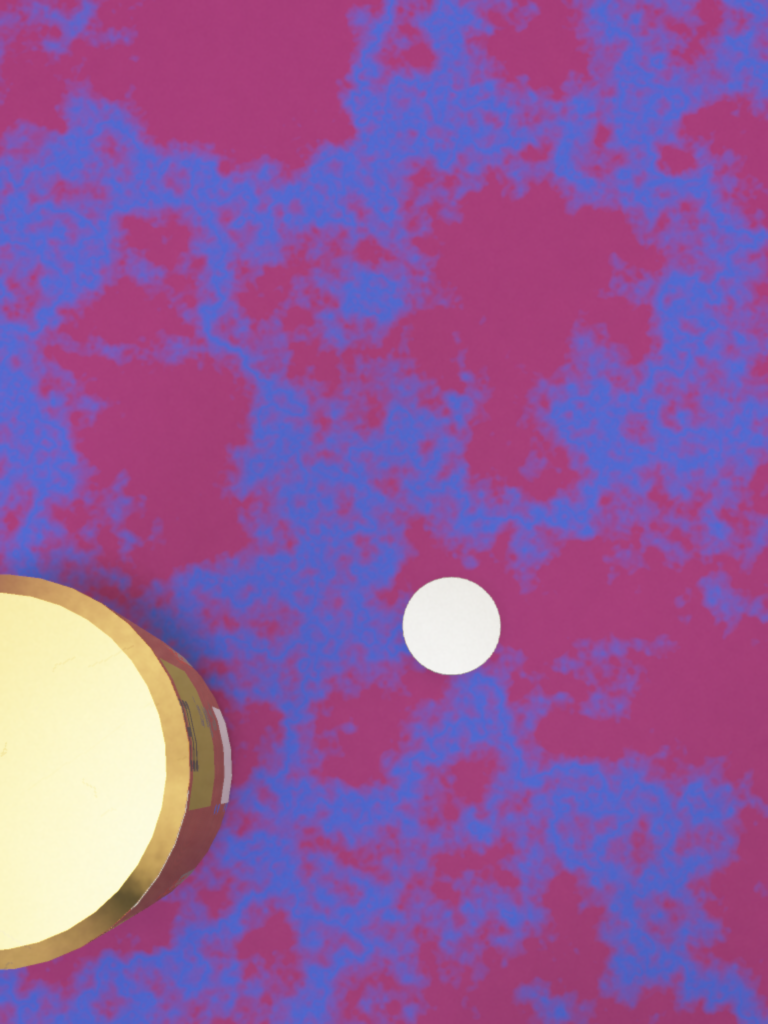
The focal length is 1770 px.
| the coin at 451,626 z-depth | 44.3 cm. |
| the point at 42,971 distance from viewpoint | 43.2 cm. |
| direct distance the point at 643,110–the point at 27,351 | 17.2 cm. |
